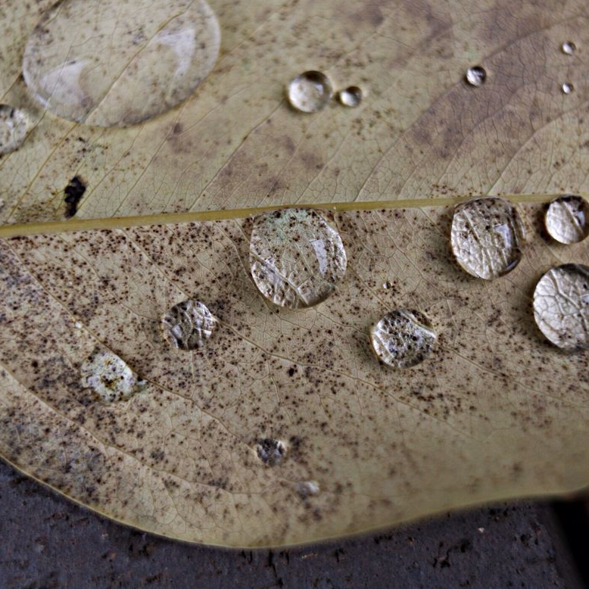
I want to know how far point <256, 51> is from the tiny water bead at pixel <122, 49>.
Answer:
0.8 cm
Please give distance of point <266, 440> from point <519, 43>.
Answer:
2.8 cm
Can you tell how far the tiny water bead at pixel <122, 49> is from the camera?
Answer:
4.8 cm
